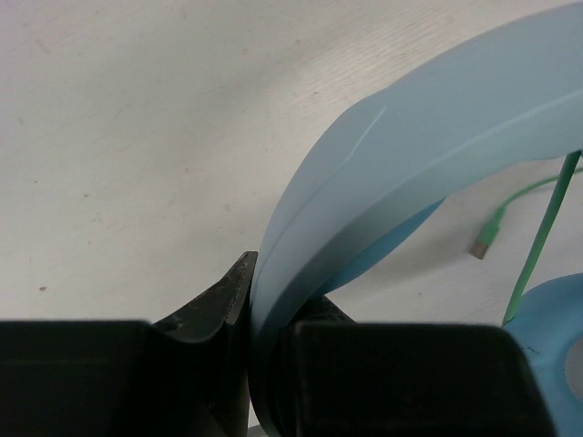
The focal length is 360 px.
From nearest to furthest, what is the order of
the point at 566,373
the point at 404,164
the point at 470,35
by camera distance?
the point at 404,164 → the point at 566,373 → the point at 470,35

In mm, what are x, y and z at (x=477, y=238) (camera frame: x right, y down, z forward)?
(155, 14, 286)

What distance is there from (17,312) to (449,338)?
422mm

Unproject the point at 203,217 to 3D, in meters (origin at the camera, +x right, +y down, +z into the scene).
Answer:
(-0.069, -0.004, 0.304)

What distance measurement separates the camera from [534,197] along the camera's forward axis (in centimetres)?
27.4

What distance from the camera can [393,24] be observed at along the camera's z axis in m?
0.257

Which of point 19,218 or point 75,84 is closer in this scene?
point 75,84

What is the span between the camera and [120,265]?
322mm

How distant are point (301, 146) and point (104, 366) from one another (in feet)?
0.863

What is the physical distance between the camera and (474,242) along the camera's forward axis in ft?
0.941

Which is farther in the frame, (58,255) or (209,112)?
(58,255)

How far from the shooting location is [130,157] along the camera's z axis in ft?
0.979

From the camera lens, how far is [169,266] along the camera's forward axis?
1.042ft

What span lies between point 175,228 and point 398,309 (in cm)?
20.4

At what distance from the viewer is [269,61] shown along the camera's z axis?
271mm

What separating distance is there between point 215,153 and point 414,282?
0.645ft

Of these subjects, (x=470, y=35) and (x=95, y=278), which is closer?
(x=470, y=35)

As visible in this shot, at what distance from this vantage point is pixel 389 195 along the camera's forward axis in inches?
2.41

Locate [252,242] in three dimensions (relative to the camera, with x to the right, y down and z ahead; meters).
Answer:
(-0.027, 0.018, 0.305)

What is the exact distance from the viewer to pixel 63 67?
0.940 ft

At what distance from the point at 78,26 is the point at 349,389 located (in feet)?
1.124

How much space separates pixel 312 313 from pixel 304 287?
1.1 centimetres

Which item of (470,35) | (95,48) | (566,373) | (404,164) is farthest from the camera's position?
(95,48)
